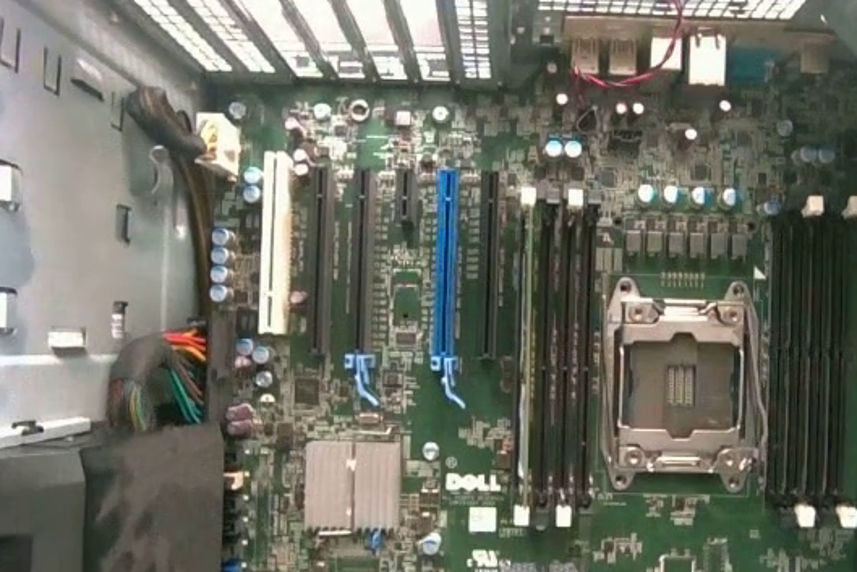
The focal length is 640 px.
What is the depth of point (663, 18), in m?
0.28
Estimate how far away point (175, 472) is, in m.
0.24
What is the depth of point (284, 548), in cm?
31.1
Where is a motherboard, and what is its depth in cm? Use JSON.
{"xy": [540, 339], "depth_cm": 31.1}
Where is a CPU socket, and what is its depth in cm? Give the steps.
Location: (677, 363)
Edge pixels: (679, 300), (679, 472)
Apparent span = 472 - 300 = 172 px
Actual span ≈ 8.3 cm
Distance from the camera = focal length × actual span / apparent span = 640 × 8.3 / 172 = 30.9 cm
